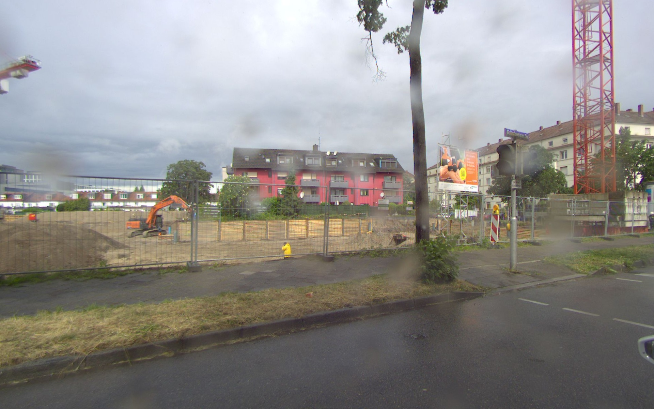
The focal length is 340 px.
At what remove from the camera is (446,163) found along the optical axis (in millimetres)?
15499

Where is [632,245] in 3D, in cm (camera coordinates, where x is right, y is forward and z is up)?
(1163, 1285, -142)

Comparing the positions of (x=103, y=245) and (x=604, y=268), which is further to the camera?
(x=103, y=245)

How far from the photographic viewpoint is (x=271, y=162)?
6263 centimetres

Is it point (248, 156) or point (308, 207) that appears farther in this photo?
point (248, 156)

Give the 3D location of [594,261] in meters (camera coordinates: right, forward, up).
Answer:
(7.20, 9.12, -1.44)

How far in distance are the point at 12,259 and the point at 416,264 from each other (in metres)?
26.7

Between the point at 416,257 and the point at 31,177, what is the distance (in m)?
7.21

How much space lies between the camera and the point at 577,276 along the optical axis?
7992 mm

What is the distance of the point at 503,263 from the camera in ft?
28.3

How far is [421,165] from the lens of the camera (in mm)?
6829

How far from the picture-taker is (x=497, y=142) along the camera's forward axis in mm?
8322

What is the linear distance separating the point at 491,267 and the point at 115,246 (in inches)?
1311

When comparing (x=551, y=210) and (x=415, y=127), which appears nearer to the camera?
(x=415, y=127)

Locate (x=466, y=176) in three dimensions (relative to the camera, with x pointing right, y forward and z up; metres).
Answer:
(6.69, 16.43, 1.46)

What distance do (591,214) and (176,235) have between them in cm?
4045

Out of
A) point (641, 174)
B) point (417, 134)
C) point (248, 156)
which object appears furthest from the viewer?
point (248, 156)

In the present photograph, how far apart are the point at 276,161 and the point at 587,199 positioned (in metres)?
47.9

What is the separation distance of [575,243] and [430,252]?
11143 mm

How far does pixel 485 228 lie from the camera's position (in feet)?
43.1

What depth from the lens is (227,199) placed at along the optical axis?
43.1 m

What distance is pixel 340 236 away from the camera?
43989 mm

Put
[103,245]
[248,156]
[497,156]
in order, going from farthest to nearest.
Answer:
[248,156]
[103,245]
[497,156]
